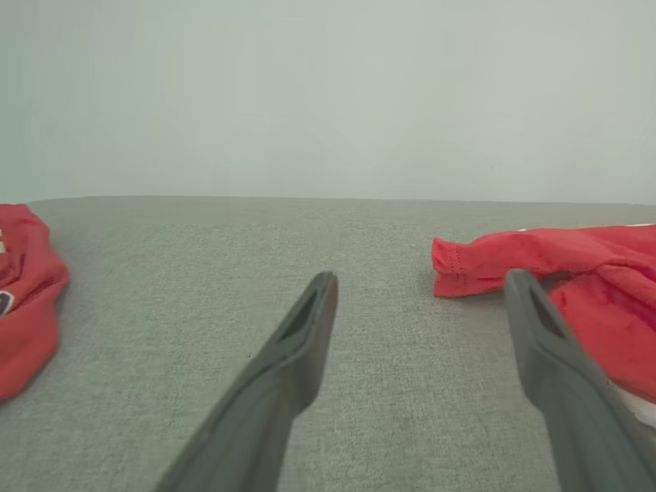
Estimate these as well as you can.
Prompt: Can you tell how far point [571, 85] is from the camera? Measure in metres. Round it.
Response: Looks like 0.55 m.

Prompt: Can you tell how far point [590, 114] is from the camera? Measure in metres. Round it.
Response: Looks like 0.57 m.

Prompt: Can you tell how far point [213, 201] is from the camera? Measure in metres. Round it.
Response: Looks like 0.45 m.

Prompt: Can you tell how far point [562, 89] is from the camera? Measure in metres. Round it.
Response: Looks like 0.56 m.

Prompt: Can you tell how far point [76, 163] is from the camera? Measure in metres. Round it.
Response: Looks like 0.64 m.

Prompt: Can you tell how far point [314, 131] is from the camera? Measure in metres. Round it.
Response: Looks like 0.60 m.

